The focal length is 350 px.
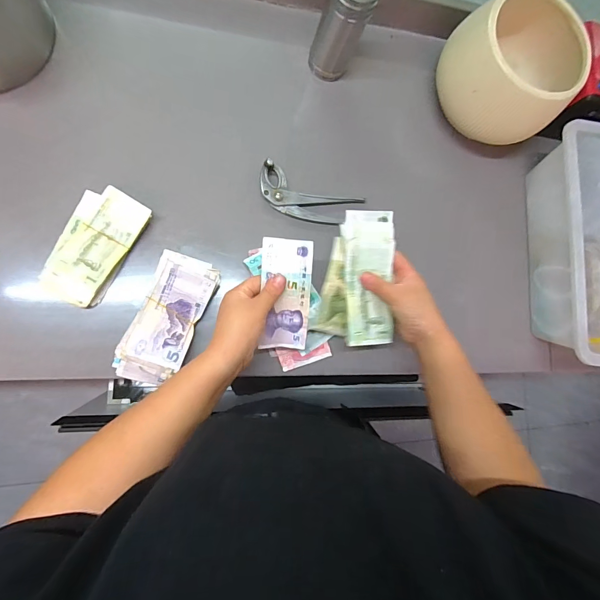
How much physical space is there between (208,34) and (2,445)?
1.22 m

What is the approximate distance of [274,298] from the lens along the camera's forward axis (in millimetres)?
390

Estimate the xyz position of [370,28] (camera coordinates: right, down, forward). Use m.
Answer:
(0.113, -0.438, 0.542)

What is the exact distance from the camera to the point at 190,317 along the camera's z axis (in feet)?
1.46

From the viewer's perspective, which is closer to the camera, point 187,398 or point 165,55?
point 187,398

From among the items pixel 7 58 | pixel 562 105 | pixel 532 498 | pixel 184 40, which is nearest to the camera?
pixel 532 498

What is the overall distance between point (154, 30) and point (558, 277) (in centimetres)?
71.1

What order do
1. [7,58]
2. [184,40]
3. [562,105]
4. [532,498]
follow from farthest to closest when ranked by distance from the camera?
[184,40] → [562,105] → [7,58] → [532,498]

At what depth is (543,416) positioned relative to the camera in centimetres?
137.5

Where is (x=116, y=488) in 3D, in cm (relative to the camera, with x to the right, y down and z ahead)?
(-14.9, 15.2, 28.5)

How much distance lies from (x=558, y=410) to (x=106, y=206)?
5.464ft

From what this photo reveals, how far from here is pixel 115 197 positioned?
429 mm

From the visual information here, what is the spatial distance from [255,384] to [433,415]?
38.2cm

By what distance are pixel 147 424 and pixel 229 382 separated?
8.3 cm

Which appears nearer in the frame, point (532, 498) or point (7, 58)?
point (532, 498)

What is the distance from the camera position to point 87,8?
47.1 cm

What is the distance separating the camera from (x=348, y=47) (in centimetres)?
47.5

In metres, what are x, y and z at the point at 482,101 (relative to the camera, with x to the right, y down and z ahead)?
(0.250, -0.272, 0.464)

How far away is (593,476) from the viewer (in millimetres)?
1385

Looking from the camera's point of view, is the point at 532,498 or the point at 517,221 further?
the point at 517,221

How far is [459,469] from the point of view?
1.183ft

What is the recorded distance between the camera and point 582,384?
1360 millimetres

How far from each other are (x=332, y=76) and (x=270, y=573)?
0.63 meters
